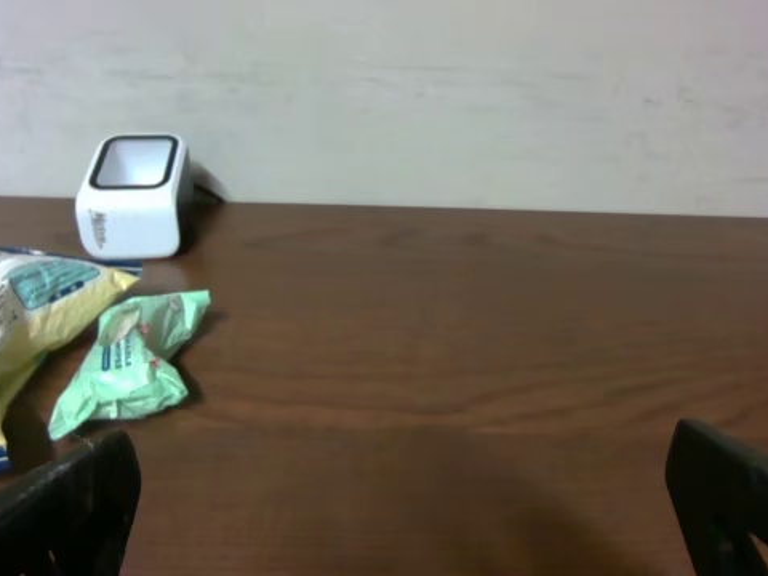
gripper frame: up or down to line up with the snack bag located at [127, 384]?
It's down.
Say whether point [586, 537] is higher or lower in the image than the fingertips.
Point [586, 537] is lower in the image.
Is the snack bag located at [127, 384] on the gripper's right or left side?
Confirmed: left.
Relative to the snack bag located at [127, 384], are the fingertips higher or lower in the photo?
In the photo, the fingertips appear lower than the snack bag located at [127, 384].
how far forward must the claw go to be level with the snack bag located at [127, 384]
17.8 centimetres.
